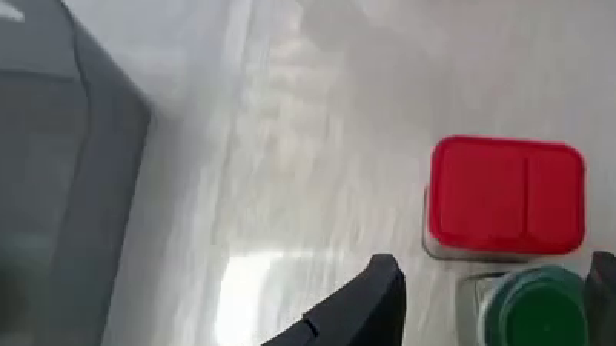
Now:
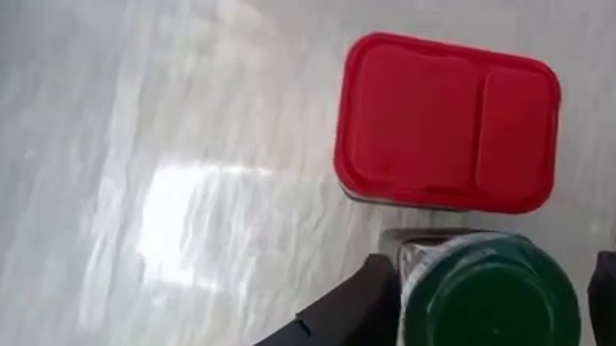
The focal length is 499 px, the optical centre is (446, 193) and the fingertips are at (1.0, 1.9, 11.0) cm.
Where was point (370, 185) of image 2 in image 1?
[455, 240]
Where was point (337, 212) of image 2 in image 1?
[420, 273]
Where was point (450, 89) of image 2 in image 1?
[506, 169]
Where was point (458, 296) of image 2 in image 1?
[517, 308]
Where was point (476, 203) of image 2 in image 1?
[530, 248]
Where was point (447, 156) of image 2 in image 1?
[506, 215]
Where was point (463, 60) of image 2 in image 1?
[514, 148]
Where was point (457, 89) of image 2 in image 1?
[510, 169]
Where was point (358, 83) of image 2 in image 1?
[443, 170]
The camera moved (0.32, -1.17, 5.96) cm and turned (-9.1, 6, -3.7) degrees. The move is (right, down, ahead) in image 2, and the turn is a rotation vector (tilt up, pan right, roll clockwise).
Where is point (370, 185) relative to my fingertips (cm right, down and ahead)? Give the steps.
In image 1: (455, 240)
Lens distortion: small
With the camera's turn undone = (455, 240) rotated by (9.1, -6, 3.7) degrees = (402, 159)
Shift in x = 402 - 370 = 32 px
Pixels from centre = 402 - 446 = -44 px
Depth = (focal length × move right - pixels from centre × move ahead) / shift = (499 × 0.32 - (-44) × 5.96) / 32 = (159.68 - (-262.24)) / 32 = 421.92 / 32 = 13.2 cm
Right of the camera = (x - centre x) × depth / focal length = (370 - 446) × 13.2 / 499 = -2.0 cm
Down from the camera = (y - centre y) × depth / focal length = (185 - 193) × 13.2 / 499 = -0.2 cm
Offset = (right, down, depth) - fingertips = (-2.0, -0.2, 13.2) - (1.0, 1.9, 11.0) = (-3.0, -2.1, 2.2) cm
Between the fingers? no
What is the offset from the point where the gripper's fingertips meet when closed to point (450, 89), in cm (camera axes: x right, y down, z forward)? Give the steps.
In image 1: (506, 169)
Lens distortion: small
With the camera's turn undone = (506, 169) rotated by (9.1, -6, 3.7) degrees = (458, 91)
Shift in x = 458 - 450 = 8 px, too small to triangulate
Depth by eye ≈ 13.7 cm
Right of the camera = (x - centre x) × depth / focal length = (450 - 446) × 13.7 / 499 = 0.1 cm
Down from the camera = (y - centre y) × depth / focal length = (89 - 193) × 13.7 / 499 = -2.9 cm
Offset = (right, down, depth) - fingertips = (0.1, -2.9, 13.7) - (1.0, 1.9, 11.0) = (-0.9, -4.8, 2.7) cm
Between the fingers? no
